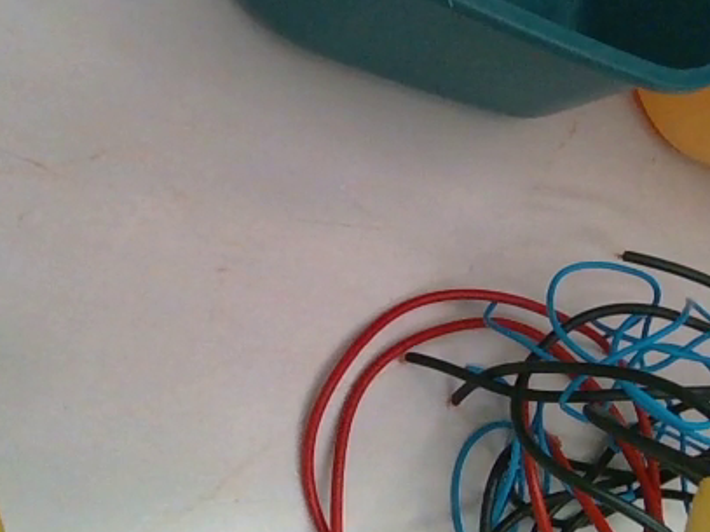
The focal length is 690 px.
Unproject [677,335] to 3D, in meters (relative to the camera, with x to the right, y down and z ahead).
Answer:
(0.119, 0.026, 0.257)

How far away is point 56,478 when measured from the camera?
0.154 meters

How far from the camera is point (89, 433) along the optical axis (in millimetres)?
158

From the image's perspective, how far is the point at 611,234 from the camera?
25.3 centimetres

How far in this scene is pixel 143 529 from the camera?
162 millimetres

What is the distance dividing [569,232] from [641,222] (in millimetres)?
38

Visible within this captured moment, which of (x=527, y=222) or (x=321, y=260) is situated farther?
(x=527, y=222)

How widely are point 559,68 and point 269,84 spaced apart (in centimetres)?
7.8

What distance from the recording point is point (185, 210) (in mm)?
176

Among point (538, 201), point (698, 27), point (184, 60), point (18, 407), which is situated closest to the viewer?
point (18, 407)

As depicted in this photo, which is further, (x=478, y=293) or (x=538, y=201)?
(x=538, y=201)

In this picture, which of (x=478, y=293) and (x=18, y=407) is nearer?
(x=18, y=407)

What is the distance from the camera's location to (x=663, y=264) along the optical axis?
258 mm

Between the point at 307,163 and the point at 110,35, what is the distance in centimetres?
6.2

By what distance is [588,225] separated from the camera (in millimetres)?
248

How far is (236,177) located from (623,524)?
0.576ft

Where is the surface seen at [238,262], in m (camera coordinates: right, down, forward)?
(-0.031, -0.001, 0.182)

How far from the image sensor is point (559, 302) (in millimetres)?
236

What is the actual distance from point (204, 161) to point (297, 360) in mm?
59

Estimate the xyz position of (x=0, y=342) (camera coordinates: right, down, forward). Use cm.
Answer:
(-8.0, 1.7, 15.1)

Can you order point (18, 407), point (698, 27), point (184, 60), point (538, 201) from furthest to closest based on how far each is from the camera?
point (538, 201) → point (698, 27) → point (184, 60) → point (18, 407)

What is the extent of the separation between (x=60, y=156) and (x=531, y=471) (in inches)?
6.07

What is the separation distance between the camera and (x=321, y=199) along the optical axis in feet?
0.643
